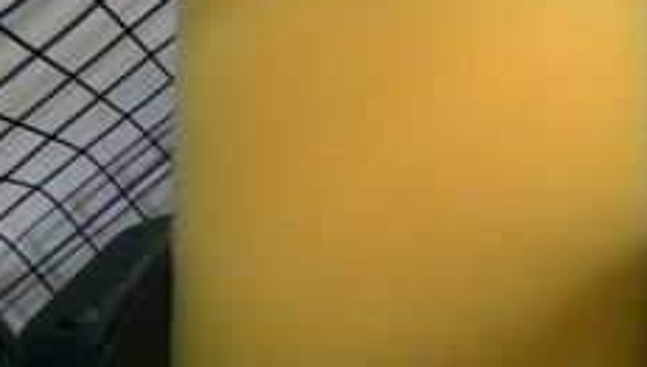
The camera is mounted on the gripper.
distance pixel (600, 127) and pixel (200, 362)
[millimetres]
59
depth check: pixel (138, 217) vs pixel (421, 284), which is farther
pixel (138, 217)
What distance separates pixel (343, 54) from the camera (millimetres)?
76
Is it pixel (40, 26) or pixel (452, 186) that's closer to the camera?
pixel (452, 186)
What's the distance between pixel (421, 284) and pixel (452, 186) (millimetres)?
13
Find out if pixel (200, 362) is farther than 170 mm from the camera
no
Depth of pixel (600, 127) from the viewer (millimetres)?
75
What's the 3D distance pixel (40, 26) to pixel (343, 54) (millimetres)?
101
